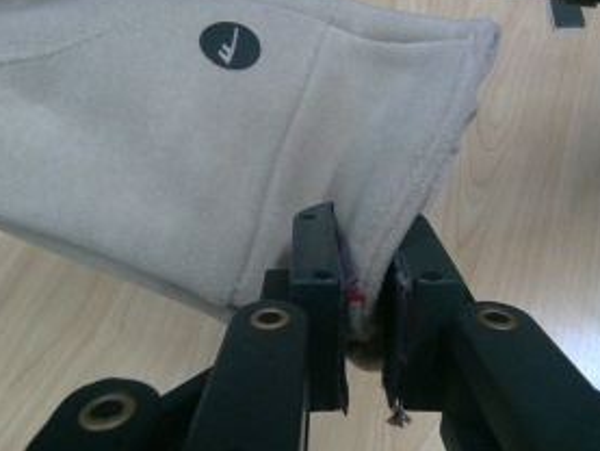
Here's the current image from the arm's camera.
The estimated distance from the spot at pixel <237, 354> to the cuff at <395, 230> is 4.3 centimeters.
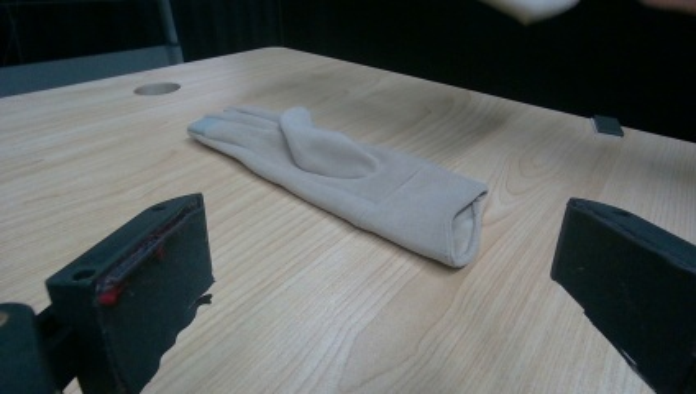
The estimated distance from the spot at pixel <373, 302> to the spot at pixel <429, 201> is 9.4 centimeters.
